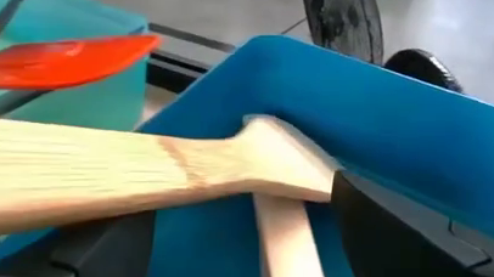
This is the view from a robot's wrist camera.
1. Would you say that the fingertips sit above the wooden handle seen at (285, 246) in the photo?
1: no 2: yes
2: yes
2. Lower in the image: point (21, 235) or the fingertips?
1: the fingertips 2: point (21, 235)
2: point (21, 235)
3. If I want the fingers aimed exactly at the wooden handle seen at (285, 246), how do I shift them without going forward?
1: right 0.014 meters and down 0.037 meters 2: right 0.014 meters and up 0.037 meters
1: right 0.014 meters and down 0.037 meters
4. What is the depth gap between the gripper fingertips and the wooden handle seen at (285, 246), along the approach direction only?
0.021 meters
